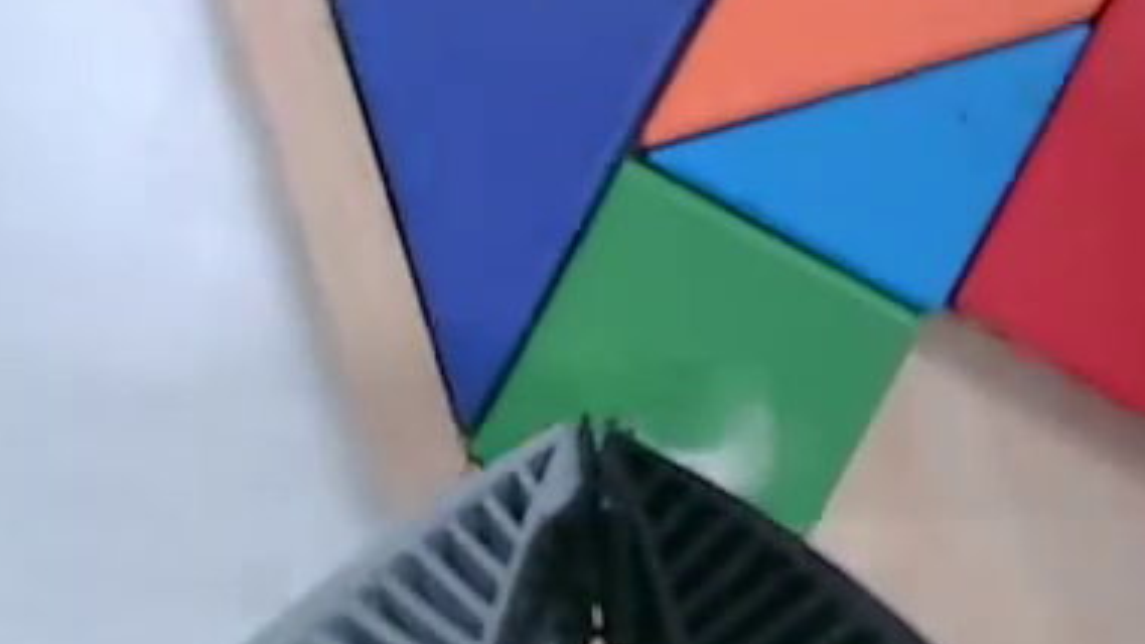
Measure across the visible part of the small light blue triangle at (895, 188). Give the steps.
Real size ≈ 2.4 cm
Edges: (867, 90), (930, 310)
Apparent size = √((930 − 867)² + (310 − 90)²) = 229 px
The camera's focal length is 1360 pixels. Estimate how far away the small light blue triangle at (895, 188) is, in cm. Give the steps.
Depth = focal length × real size ÷ apparent size = 1360 × 2.4 ÷ 229 = 14.3 cm
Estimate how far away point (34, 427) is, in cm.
15.5
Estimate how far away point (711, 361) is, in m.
0.14
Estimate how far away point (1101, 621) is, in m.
0.15
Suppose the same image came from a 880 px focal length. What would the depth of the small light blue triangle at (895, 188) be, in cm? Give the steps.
Depth = focal length × real size ÷ apparent size = 880 × 2.4 ÷ 229 = 9.2 cm
